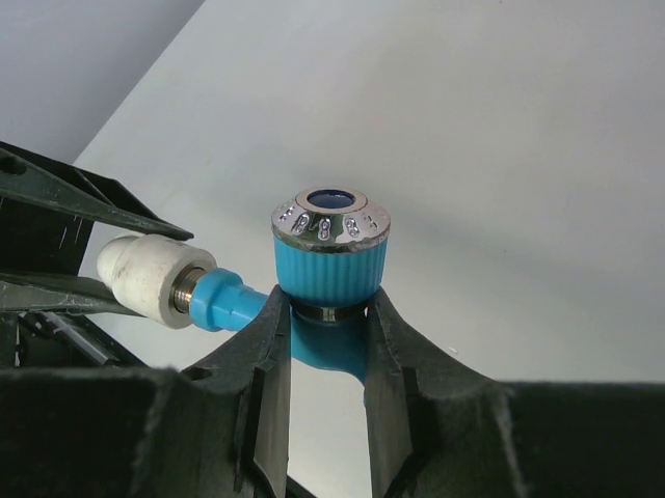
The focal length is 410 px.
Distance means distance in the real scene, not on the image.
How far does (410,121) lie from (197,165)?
0.30m

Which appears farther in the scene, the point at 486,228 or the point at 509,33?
the point at 509,33

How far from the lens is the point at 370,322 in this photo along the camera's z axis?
11.2 centimetres

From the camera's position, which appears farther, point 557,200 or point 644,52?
point 644,52

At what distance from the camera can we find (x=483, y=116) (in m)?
0.48

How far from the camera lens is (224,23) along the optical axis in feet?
2.29

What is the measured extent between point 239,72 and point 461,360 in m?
0.53

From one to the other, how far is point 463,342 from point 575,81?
33.0 cm

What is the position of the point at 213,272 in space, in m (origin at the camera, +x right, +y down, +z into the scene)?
(-0.052, 0.010, 0.171)

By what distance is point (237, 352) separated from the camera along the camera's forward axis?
87 mm

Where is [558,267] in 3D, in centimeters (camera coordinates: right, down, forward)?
(21.3, 1.8, 38.6)

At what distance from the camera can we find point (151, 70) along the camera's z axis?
0.70m

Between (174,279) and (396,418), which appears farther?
(174,279)

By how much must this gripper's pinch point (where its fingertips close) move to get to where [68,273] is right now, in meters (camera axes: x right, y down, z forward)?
(-0.152, -0.003, 0.082)

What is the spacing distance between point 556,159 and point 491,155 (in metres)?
0.07

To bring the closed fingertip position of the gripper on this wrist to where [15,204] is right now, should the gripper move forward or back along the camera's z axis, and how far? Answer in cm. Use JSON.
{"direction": "forward", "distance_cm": 5.2}

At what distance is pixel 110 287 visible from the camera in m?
0.19

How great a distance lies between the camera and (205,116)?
2.010 feet

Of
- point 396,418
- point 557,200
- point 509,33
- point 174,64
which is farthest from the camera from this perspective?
point 174,64

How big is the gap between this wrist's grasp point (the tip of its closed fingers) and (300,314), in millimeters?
18

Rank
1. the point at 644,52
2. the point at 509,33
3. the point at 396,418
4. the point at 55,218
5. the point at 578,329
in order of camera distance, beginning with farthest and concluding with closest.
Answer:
the point at 509,33 → the point at 644,52 → the point at 578,329 → the point at 55,218 → the point at 396,418

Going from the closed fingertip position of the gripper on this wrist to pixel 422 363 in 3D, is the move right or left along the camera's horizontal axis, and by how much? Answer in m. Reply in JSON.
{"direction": "right", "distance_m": 0.019}

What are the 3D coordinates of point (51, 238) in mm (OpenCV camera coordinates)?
(-155, -6, 220)

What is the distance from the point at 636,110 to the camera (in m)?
0.43

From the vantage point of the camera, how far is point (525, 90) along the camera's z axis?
1.556 ft

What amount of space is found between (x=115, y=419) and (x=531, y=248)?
1.395 feet
